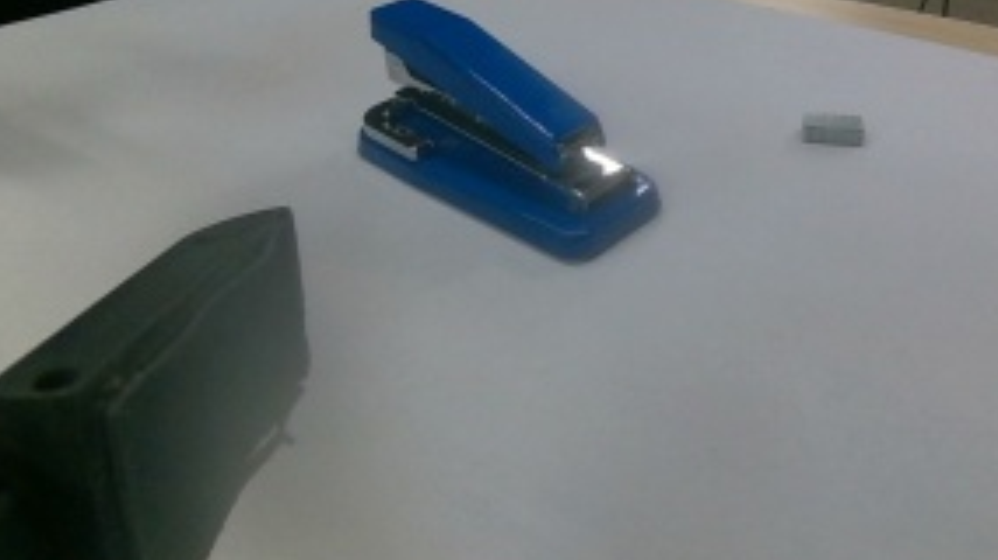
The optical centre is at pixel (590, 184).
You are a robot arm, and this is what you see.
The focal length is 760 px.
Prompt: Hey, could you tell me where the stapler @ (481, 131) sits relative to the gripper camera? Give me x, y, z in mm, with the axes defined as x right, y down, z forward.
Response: (-41, -20, 288)

